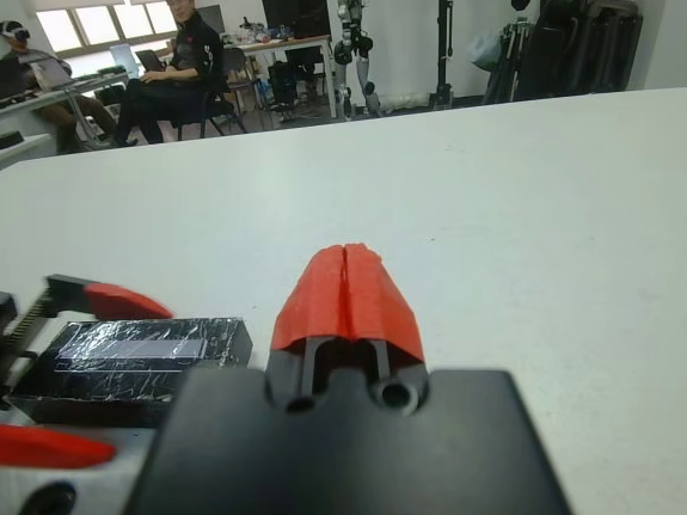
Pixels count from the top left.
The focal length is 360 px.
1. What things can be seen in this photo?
There's a white table, grippers with coloured tips, a shiny black box, people sitting at desks, windows and some equipment along the back wall.
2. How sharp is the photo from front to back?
It's rather soft overall, with the dark gripper body at the bottom edge noticeably blurred.
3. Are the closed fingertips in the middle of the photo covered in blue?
No, they're red.
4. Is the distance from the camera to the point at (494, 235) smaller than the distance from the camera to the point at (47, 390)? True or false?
False
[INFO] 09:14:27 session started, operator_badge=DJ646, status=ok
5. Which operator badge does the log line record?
The log line records operator badge DJ646.
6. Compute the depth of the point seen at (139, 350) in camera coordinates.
About 181 millimeters from the camera.
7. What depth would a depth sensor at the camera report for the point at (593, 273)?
It's 236 millimeters away.
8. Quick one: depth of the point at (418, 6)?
About 3006 millimeters.
